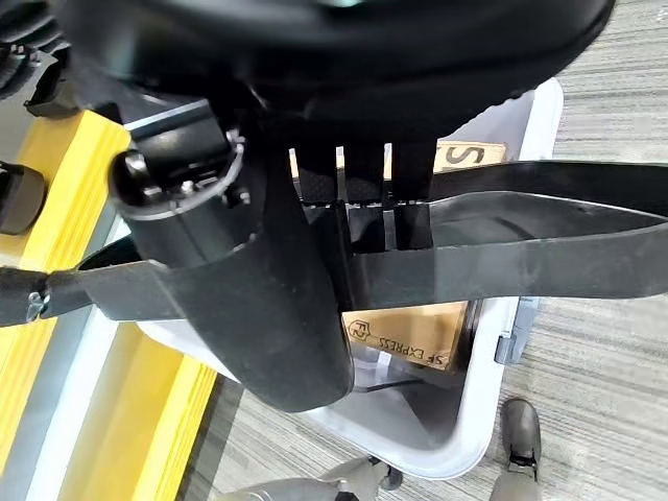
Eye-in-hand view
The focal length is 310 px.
So how far away from us is the surface at x=348, y=89 in this picture in cm?
Answer: 5.1 centimetres from the camera.
So how far away from us is the surface at x=222, y=301 in this picture in cm?
Answer: 5.7 centimetres from the camera.
So how far away from us is the surface at x=580, y=256 in this picture in cm?
Answer: 8.8 centimetres from the camera.
So how far away from us is the surface at x=269, y=105 in this picture in cm?
Answer: 5.5 centimetres from the camera.
So how far away from us is the surface at x=482, y=346 in this picture in cm?
Answer: 27.2 centimetres from the camera.
So how far away from us is the surface at x=116, y=142 in this picture in cm?
Answer: 55.1 centimetres from the camera.
what is distance of the surface at x=617, y=243 to the camera
Measure in cm.
Answer: Approximately 8.6 centimetres.
